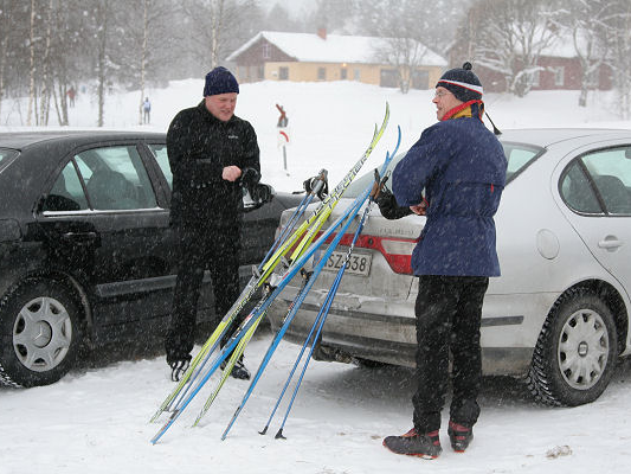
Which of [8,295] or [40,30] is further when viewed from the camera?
[40,30]

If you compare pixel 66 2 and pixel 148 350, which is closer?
pixel 148 350

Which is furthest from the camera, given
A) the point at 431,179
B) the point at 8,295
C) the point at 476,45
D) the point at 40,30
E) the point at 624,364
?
the point at 476,45

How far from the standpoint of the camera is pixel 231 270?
5.43 metres

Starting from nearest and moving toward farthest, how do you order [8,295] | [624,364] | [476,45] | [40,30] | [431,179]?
[431,179], [8,295], [624,364], [40,30], [476,45]

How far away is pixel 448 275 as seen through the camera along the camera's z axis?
4.00 meters

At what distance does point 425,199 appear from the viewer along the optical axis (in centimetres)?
414

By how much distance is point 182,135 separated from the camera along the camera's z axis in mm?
5293

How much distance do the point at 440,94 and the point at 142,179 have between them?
2.59m

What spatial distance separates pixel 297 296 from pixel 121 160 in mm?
1942

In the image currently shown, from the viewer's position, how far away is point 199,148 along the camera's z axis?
5.32 m

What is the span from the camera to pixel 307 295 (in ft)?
16.0

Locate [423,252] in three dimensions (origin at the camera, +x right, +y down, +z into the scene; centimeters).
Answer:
(49, 7, 404)

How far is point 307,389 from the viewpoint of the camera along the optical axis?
17.8 feet

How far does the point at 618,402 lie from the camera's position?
16.5ft

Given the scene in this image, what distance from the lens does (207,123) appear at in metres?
5.37

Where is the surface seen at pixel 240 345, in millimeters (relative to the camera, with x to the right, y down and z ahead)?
(-384, 558, 4584)

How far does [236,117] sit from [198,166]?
0.46 metres

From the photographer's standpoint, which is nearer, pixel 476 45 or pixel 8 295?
pixel 8 295

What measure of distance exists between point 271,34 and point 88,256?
7618cm

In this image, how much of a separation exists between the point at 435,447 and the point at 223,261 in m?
1.92

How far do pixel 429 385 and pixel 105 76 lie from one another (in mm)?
50729

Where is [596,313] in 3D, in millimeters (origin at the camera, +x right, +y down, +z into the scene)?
(1545, 420, 4887)
